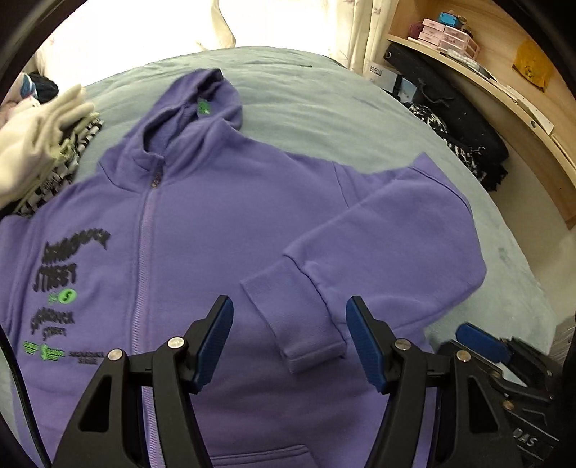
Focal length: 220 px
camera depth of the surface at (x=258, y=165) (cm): 26.2
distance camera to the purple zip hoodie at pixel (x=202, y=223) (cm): 20.7
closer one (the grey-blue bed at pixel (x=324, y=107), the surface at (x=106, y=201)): surface at (x=106, y=201)
